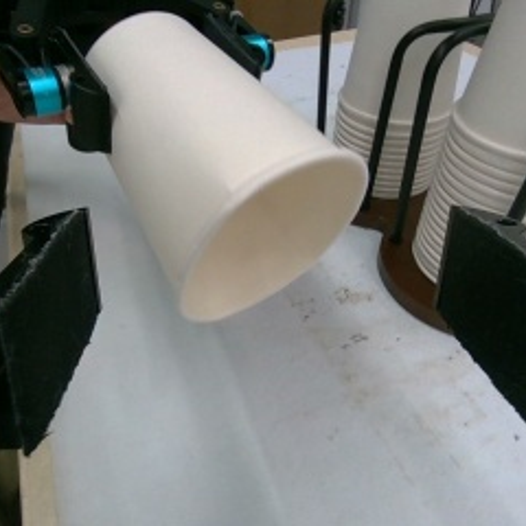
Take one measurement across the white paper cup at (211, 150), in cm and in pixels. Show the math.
Real size ≈ 5.7 cm
Opposite edges: (126, 191), (293, 112)
Size in pixels = sqrt((293 - 126)^2 + (191 - 112)^2) = 185 px
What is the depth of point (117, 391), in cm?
23.8
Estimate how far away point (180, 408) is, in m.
0.23
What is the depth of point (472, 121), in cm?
21.6
